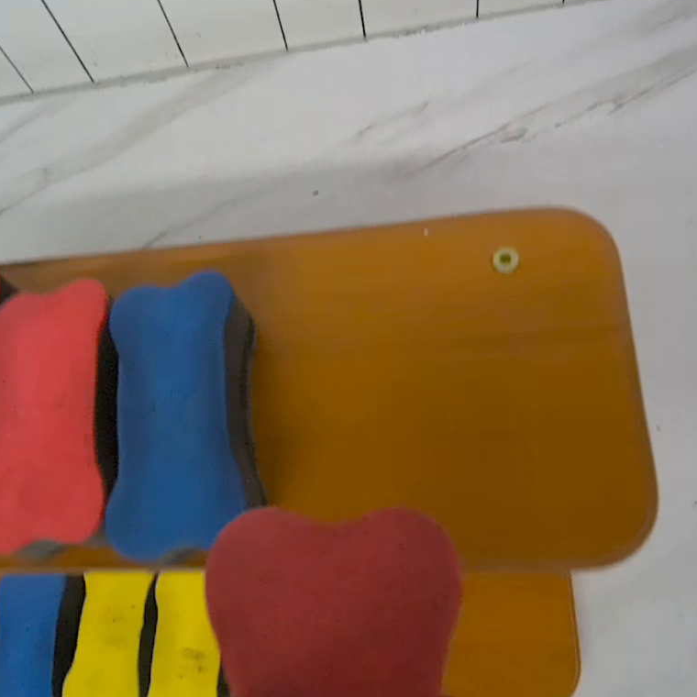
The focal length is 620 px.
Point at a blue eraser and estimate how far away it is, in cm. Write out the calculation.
Pixel: (182, 330)
Opposite edges: (172, 287), (186, 552)
Apparent size = √((186 − 172)² + (552 − 287)²) = 265 px
Physical size ≈ 6.8 cm
Depth = focal length × physical size / apparent size = 620 × 6.8 / 265 = 15.9 cm
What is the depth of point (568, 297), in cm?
17.3
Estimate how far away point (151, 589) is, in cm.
28.8
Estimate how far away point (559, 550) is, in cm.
15.1
